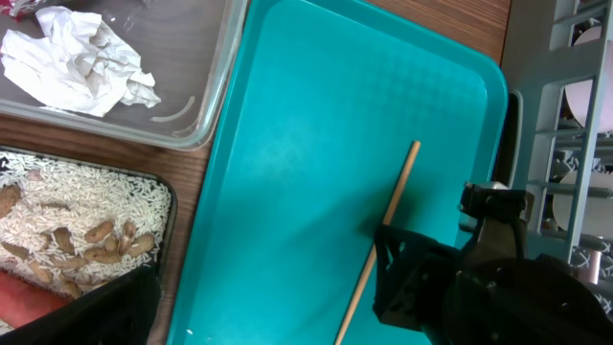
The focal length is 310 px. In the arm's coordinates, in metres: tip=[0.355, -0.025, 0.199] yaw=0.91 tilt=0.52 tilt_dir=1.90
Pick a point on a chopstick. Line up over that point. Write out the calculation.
Chopstick: at (409, 162)
Where the gripper would land: (241, 202)
Offset right in the picture ≈ 0.177 m
Offset up in the picture ≈ 0.039 m
Picture right, in the arm's axes = (cos(yaw), sin(yaw)) = (cos(0.91), sin(0.91)) = (0.614, 0.790)
Picture up, in the arm's axes = (-sin(yaw), cos(yaw)) = (-0.790, 0.614)
Move = offset right × picture right + offset up × picture up = 0.177 × (0.614, 0.790) + 0.039 × (-0.790, 0.614) = (0.078, 0.164) m
Goal = tip + move = (0.355, -0.025) + (0.078, 0.164) = (0.433, 0.139) m
Distance to move = √(0.078² + 0.164²) = 0.182 m
Lined up already (within 0.02 m)? 0.182 ≥ 0.02, so no
